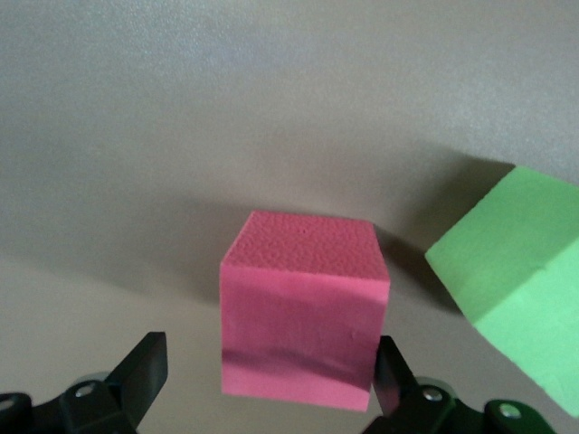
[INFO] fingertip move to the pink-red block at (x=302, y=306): 14 millimetres to the right, then 35 millimetres up, then 36 millimetres back.
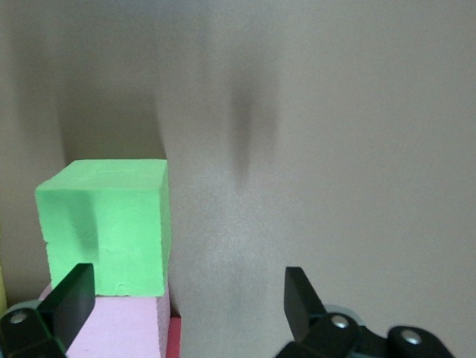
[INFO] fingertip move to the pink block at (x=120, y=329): 38 millimetres to the left, then 29 millimetres down, then 6 millimetres forward.
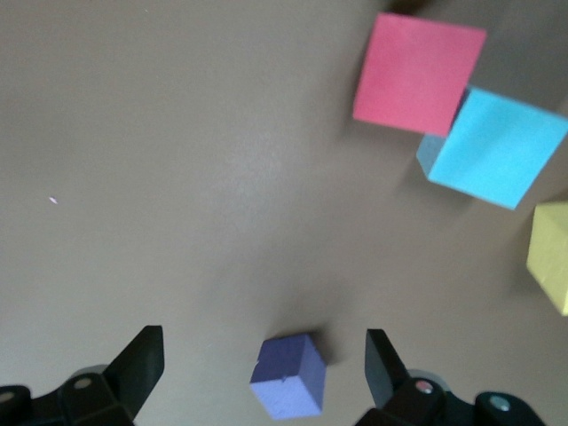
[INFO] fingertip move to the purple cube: 14 millimetres to the right, then 128 millimetres down, then 172 millimetres forward.
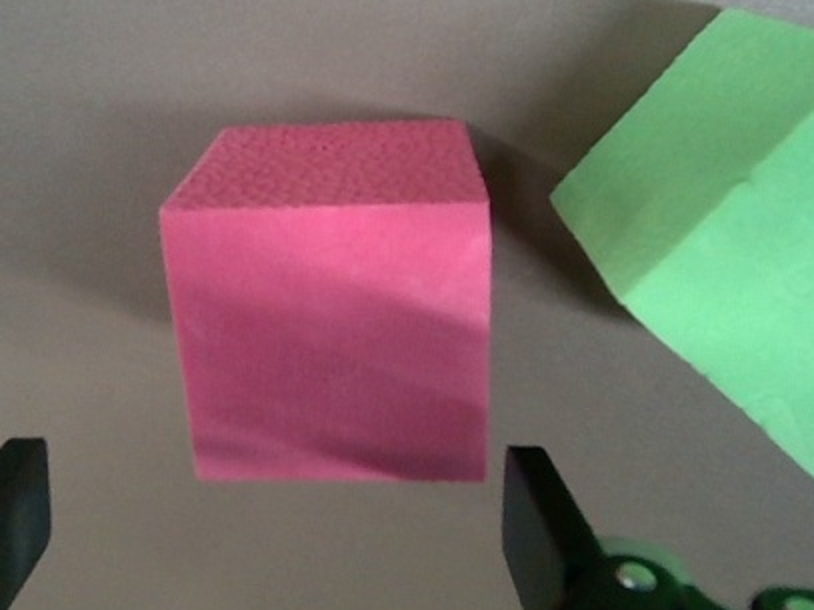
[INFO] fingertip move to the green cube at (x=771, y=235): 87 millimetres to the right, then 57 millimetres up, then 26 millimetres back.
